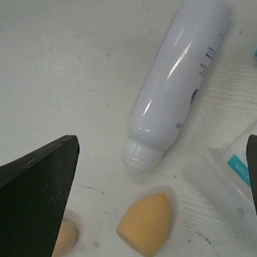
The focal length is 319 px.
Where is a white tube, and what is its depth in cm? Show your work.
Position in the image: (175, 71)
Opposite edges: (149, 71), (196, 92)
Size in pixels = √((196 - 149)² + (92 - 71)²) = 51 px
Physical size ≈ 4.1 cm
Depth = focal length × physical size / size in pixels = 319 × 4.1 / 51 = 25.6 cm
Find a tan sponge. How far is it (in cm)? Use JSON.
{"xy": [145, 221], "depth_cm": 25.2}
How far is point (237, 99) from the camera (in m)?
0.275
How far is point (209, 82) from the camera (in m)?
0.282
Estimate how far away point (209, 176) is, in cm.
25.0
